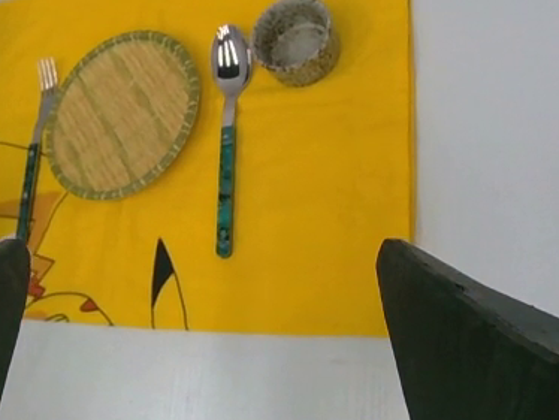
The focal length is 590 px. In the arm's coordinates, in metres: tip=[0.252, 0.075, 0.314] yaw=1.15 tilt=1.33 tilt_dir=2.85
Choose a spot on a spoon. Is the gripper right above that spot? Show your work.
Spoon: at (232, 59)
Where the gripper would land: (408, 365)
Gap right in the picture ≈ -0.114 m
Gap up in the picture ≈ 0.267 m
Picture right, in the arm's axes = (cos(yaw), sin(yaw)) = (cos(1.15), sin(1.15)) = (0.408, 0.913)
Picture up, in the arm's axes = (-sin(yaw), cos(yaw)) = (-0.913, 0.408)
Move = gap right * picture right + gap up * picture up = -0.114 * (0.408, 0.913) + 0.267 * (-0.913, 0.408) = (-0.290, 0.005) m
Goal = tip + move = (0.252, 0.075) + (-0.290, 0.005) = (-0.038, 0.080) m
Distance to move = sqrt((-0.290)^2 + 0.005^2) = 0.290 m
Lined up (within 0.02 m)? 0.290 >= 0.02, so no
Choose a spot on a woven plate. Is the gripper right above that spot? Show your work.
Woven plate: at (124, 111)
Where the gripper would land: (408, 365)
Gap right in the picture ≈ -0.238 m
Gap up in the picture ≈ 0.253 m
Picture right, in the arm's axes = (cos(yaw), sin(yaw)) = (cos(1.15), sin(1.15)) = (0.408, 0.913)
Picture up, in the arm's axes = (-sin(yaw), cos(yaw)) = (-0.913, 0.408)
Move = gap right * picture right + gap up * picture up = -0.238 * (0.408, 0.913) + 0.253 * (-0.913, 0.408) = (-0.328, -0.114) m
Goal = tip + move = (0.252, 0.075) + (-0.328, -0.114) = (-0.076, -0.039) m
Distance to move = sqrt((-0.328)^2 + (-0.114)^2) = 0.347 m
Lined up (within 0.02 m)? 0.347 >= 0.02, so no
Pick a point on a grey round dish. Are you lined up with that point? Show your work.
Grey round dish: at (295, 41)
Where the gripper would land: (408, 365)
Gap right in the picture ≈ -0.057 m
Gap up in the picture ≈ 0.275 m
Picture right, in the arm's axes = (cos(yaw), sin(yaw)) = (cos(1.15), sin(1.15)) = (0.408, 0.913)
Picture up, in the arm's axes = (-sin(yaw), cos(yaw)) = (-0.913, 0.408)
Move = gap right * picture right + gap up * picture up = -0.057 * (0.408, 0.913) + 0.275 * (-0.913, 0.408) = (-0.274, 0.060) m
Goal = tip + move = (0.252, 0.075) + (-0.274, 0.060) = (-0.022, 0.135) m
Distance to move = sqrt((-0.274)^2 + 0.060^2) = 0.280 m
Lined up (within 0.02 m)? 0.280 >= 0.02, so no
